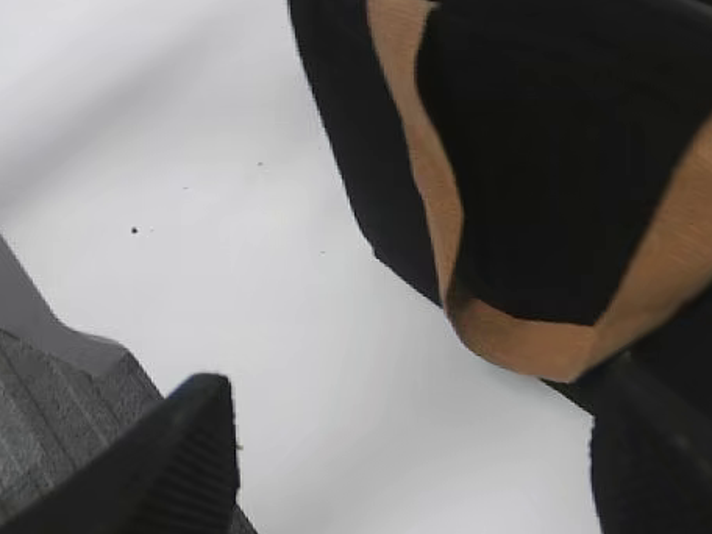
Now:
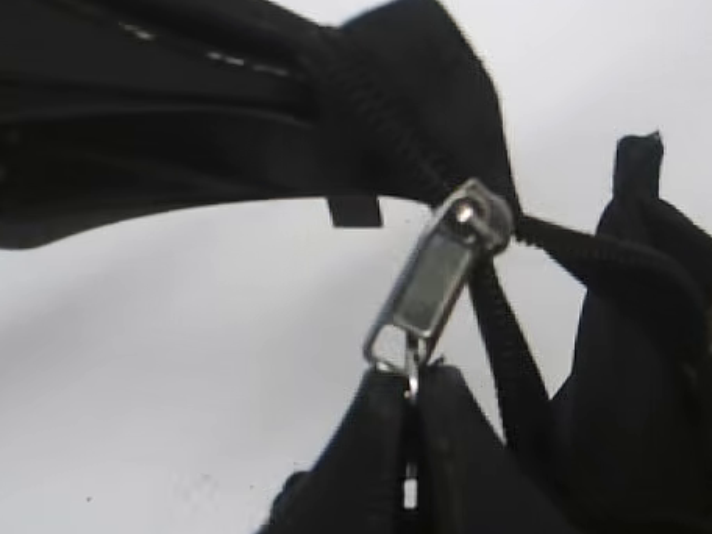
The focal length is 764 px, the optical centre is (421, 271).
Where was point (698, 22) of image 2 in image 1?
out of view
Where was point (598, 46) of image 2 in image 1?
out of view
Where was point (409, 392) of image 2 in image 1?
on the gripper
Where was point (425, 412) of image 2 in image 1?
on the gripper
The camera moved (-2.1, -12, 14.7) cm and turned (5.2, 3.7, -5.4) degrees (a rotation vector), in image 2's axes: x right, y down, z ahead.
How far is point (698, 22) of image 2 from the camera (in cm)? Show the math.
In image 1: out of view, so can't triangulate
Depth by eye ≈ 43.1 cm
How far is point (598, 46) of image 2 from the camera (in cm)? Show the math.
In image 1: out of view, so can't triangulate
Depth by eye ≈ 43.3 cm
